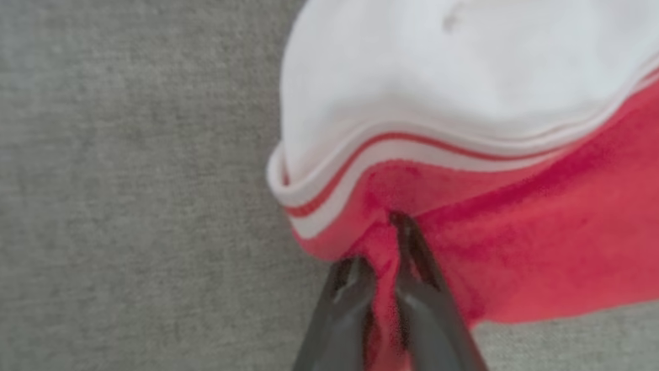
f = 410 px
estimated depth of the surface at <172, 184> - 91 millimeters
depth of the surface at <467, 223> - 88 millimeters
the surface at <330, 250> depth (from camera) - 86 millimeters
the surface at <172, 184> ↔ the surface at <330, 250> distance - 36 millimeters
